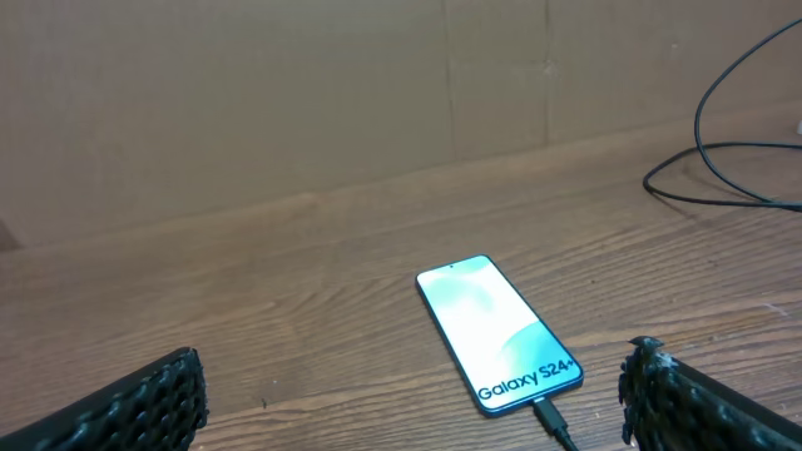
What would you say the width of the phone is?

~7.6 cm

The phone — depth?

~28.3 cm

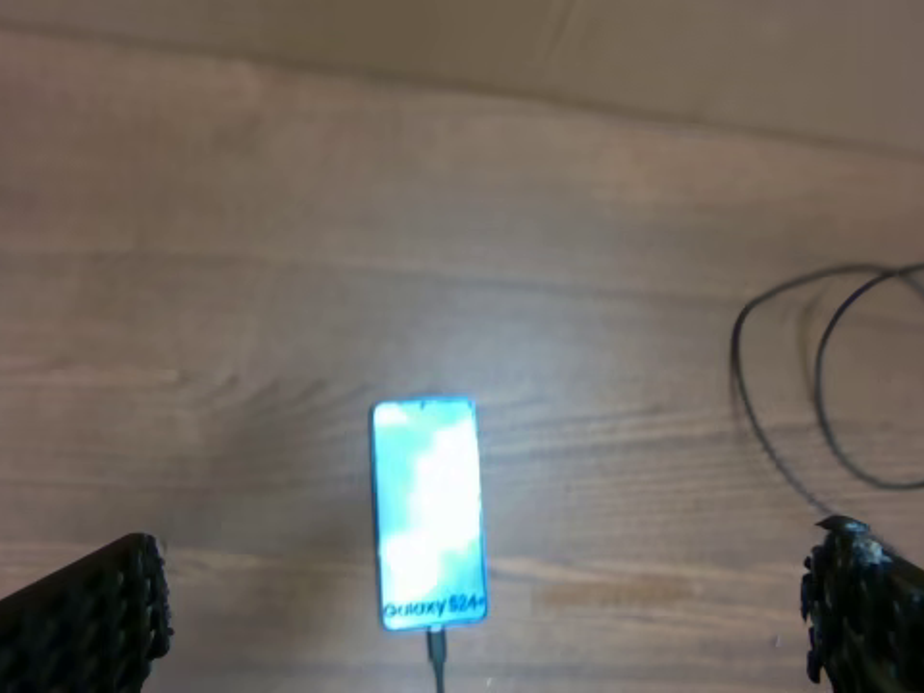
The phone — depth?

~45.6 cm

